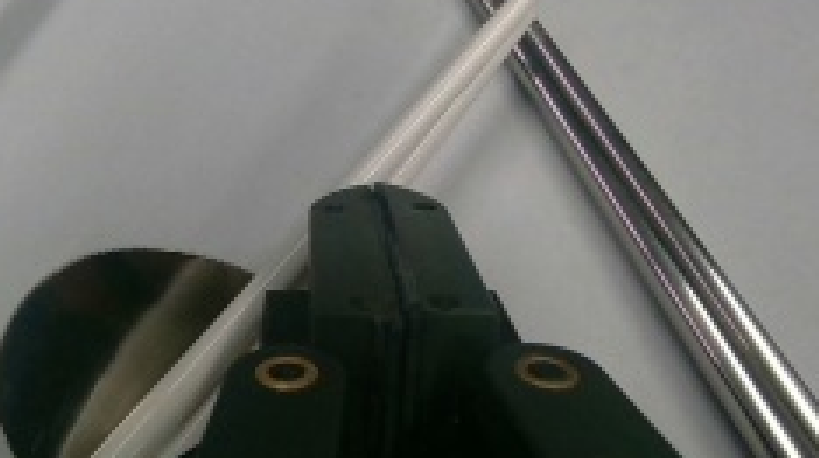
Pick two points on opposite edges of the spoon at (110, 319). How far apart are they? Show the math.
Actual size ≈ 2.9 cm
Opposite edges: (3, 436), (172, 253)
Size in the image = √((172 − 3)² + (436 − 253)²) = 249 px
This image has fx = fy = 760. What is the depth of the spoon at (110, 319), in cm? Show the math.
Depth = focal length × actual size / size in the image = 760 × 2.9 / 249 = 8.9 cm
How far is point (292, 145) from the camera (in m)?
0.132
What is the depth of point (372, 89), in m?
0.136
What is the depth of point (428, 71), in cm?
13.8
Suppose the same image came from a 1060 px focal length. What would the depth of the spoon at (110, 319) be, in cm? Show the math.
Depth = focal length × actual size / size in the image = 1060 × 2.9 / 249 = 12.3 cm
